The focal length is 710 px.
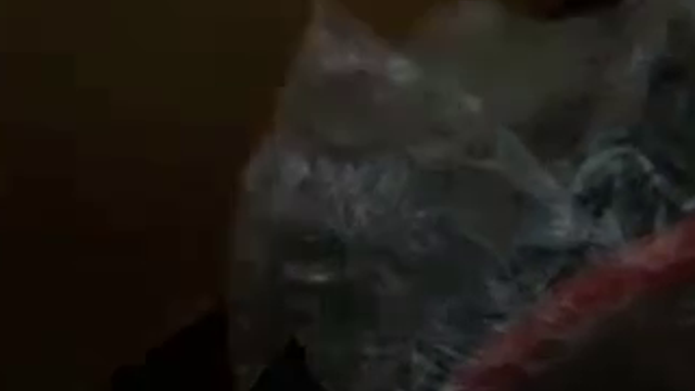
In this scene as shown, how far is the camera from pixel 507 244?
0.08 m

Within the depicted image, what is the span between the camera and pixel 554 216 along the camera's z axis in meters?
0.08

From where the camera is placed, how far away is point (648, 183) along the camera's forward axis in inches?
3.07

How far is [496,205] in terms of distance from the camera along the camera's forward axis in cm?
8.4

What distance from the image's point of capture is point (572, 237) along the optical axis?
78mm
